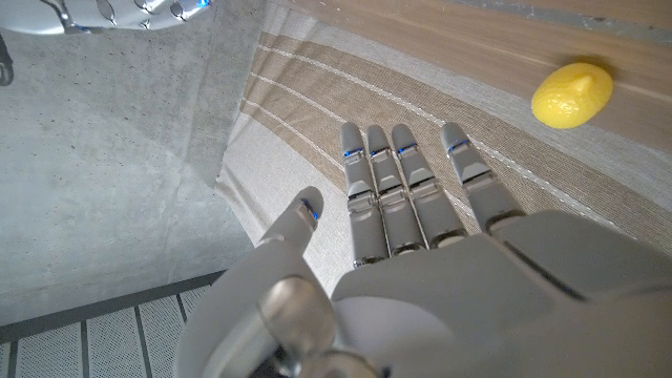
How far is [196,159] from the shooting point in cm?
112.3

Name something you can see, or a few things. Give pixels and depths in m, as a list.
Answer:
- lemon [569, 95]: 0.227 m

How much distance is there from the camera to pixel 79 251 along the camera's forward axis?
1.03 meters

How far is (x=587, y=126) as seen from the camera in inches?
14.42

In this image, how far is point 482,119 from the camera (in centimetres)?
45.6

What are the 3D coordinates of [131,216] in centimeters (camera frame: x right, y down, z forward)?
(-95.7, 7.4, 108.5)

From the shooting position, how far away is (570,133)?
14.87 inches

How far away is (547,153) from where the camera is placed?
39.5 cm

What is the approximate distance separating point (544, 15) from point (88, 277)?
170.2 centimetres

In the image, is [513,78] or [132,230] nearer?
[513,78]

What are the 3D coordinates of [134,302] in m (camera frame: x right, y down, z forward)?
(-1.080, 0.509, 1.243)

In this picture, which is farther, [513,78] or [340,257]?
[340,257]

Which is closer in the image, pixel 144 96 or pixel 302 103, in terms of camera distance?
pixel 302 103

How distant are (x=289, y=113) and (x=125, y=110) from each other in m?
0.64

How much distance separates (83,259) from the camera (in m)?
1.05

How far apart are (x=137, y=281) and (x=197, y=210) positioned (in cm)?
48.5

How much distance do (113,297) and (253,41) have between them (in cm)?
139.2

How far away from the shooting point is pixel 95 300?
117.7 cm
